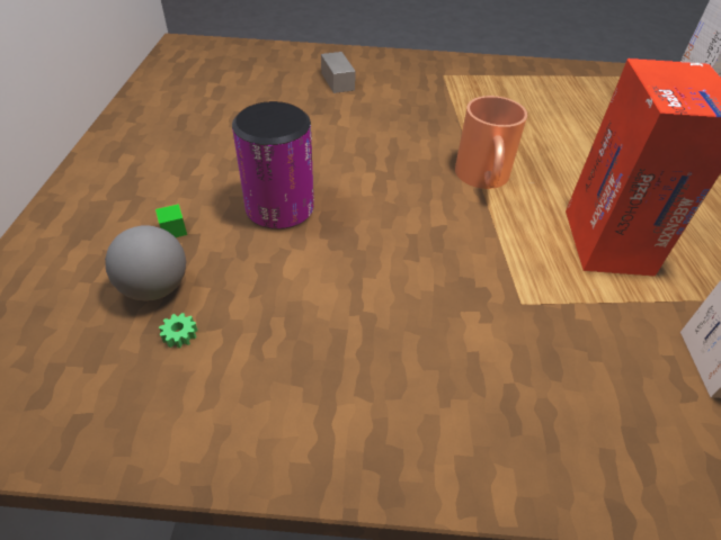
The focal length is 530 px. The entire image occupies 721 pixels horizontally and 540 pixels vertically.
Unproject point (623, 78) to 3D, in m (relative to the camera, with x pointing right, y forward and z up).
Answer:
(0.233, 0.469, 0.170)

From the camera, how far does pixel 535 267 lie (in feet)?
1.736

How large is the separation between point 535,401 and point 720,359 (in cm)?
15.1

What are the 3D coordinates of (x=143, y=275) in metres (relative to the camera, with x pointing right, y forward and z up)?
(-0.180, 0.439, -0.004)

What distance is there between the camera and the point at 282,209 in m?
0.533

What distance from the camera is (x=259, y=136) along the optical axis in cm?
47.8

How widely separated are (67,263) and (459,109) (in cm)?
52.6

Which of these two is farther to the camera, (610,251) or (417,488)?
(610,251)

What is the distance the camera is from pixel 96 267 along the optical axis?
510 mm

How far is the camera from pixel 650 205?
1.519ft

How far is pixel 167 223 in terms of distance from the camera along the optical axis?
52.5cm

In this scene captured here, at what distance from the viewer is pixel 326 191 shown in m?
0.602

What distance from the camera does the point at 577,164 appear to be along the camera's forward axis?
0.655m

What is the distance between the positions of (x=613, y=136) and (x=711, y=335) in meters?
0.191

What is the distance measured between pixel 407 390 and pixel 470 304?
11.3 cm

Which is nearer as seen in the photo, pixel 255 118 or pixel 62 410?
pixel 62 410

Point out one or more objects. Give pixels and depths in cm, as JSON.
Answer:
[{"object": "ball", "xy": [145, 262], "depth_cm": 43.8}, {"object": "block", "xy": [338, 72], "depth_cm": 74.0}, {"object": "can", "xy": [275, 163], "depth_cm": 49.2}, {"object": "mug", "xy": [489, 141], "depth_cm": 57.1}]
